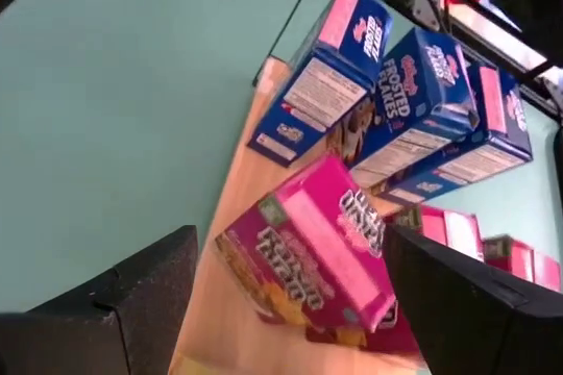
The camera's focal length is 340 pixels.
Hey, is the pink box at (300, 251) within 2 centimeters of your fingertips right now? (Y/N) N
